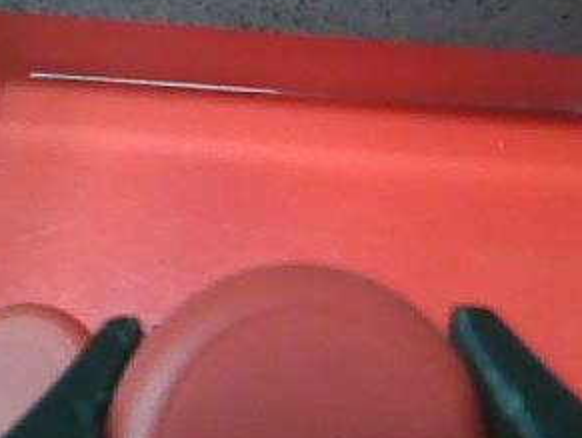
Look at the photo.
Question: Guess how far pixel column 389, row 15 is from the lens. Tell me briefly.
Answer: It's about 26.5 cm away.

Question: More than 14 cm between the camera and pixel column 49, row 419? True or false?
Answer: false

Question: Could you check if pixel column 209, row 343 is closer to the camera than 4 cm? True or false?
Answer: false

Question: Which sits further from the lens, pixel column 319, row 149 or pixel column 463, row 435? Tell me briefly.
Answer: Pixel column 319, row 149, it's more distant.

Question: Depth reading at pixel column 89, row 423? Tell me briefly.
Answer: Estimated at 9.2 cm.

